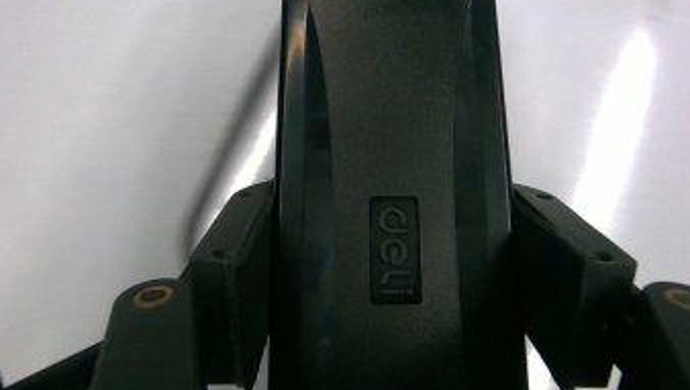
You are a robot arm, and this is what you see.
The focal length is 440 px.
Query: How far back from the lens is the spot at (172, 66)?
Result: roughly 13.8 cm
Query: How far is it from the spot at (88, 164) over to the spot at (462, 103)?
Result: roughly 11.2 cm
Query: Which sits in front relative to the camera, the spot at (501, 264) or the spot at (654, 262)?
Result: the spot at (501, 264)
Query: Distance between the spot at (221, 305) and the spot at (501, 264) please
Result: roughly 4.8 cm
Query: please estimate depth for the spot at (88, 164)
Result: roughly 13.4 cm
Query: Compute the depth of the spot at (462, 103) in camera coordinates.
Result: roughly 8.6 cm
